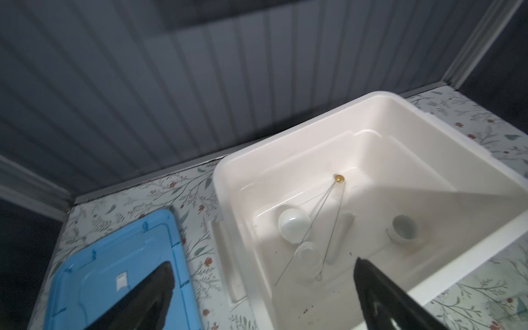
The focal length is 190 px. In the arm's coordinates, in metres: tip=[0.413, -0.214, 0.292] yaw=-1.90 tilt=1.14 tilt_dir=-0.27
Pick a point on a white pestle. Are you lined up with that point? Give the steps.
White pestle: pixel (340, 240)
Where the gripper would land if it went straight down: (281, 307)
Gap right in the image ~ 0.118 m
Gap up in the image ~ 0.097 m
Image right, in the arm's axes = (cos(yaw), sin(yaw)) = (cos(-1.90), sin(-1.90)) = (-0.323, -0.946)
Image up, in the arm's axes = (-sin(yaw), cos(yaw)) = (0.946, -0.323)
Move = gap right * image right + gap up * image up = 0.118 * (-0.323, -0.946) + 0.097 * (0.946, -0.323) = (0.054, -0.143) m
Target = tip + move = (0.413, -0.214) + (0.054, -0.143) = (0.467, -0.357) m
Length of the move = sqrt(0.054**2 + (-0.143)**2) = 0.153 m
Lined up (within 0.02 m)? 0.153 >= 0.02, so no
